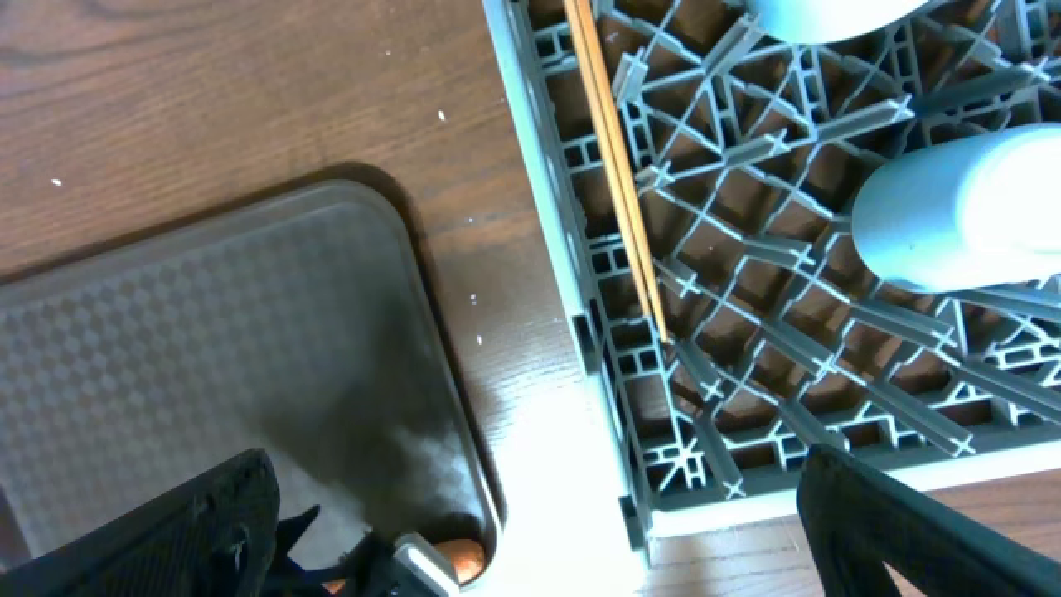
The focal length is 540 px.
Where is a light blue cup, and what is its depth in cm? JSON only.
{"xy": [960, 216], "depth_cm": 20.6}
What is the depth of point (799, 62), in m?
0.300
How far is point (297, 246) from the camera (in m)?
0.372
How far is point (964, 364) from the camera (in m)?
0.313
